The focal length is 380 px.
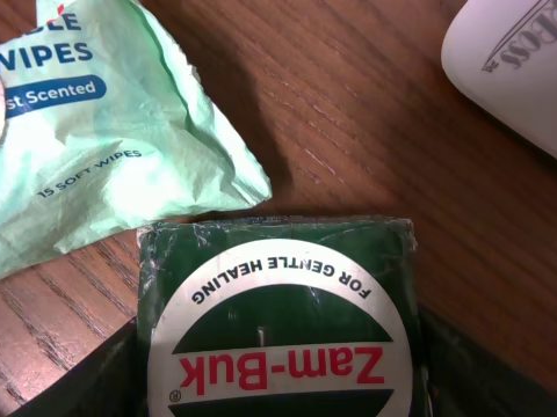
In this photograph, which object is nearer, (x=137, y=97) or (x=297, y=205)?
(x=137, y=97)

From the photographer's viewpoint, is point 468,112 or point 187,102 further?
point 468,112

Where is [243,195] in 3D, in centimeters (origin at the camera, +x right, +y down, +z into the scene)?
(-0.8, -0.3, 8.9)

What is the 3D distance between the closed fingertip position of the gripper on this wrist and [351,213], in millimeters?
44

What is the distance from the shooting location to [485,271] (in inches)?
4.43

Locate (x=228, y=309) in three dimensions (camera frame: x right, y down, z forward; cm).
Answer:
(-1.0, 2.1, 7.7)

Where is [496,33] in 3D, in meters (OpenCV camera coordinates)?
(0.056, -0.045, 0.097)

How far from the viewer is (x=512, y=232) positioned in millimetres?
115

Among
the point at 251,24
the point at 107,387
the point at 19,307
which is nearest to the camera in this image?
the point at 107,387

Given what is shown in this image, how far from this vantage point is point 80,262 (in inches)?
3.95

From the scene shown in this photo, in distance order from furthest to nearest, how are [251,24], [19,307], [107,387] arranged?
1. [251,24]
2. [19,307]
3. [107,387]

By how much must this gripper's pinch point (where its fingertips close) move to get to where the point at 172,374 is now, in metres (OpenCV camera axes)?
(-0.019, -0.001, -0.021)

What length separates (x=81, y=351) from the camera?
0.316 ft

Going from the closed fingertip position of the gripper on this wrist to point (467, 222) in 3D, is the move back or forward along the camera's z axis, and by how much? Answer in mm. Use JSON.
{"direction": "forward", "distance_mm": 20}

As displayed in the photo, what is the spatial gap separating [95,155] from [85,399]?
0.144 ft

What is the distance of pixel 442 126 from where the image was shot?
0.119 metres

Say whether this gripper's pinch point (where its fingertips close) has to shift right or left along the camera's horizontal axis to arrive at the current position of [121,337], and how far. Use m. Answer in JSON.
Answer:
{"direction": "left", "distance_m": 0.031}

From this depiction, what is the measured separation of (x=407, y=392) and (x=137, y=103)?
0.081m

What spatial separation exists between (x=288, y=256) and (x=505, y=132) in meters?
0.089

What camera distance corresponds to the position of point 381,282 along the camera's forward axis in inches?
3.16

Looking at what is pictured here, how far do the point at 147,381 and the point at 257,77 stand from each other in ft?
0.290

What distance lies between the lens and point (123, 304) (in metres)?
0.100

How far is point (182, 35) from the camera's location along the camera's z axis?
0.380 feet

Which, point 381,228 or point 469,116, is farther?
point 469,116

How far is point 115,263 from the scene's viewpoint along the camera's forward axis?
3.99 inches

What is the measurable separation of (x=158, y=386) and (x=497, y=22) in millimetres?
115

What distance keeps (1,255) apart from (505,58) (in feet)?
0.430
